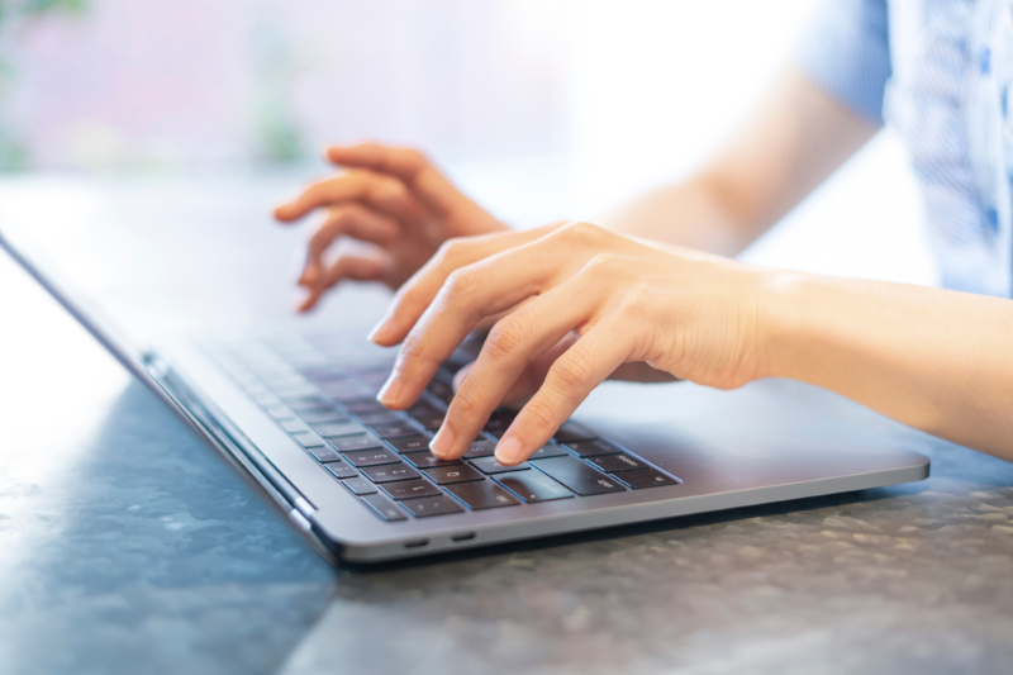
- distance from camera to the laptop keyboard: 53.6 cm
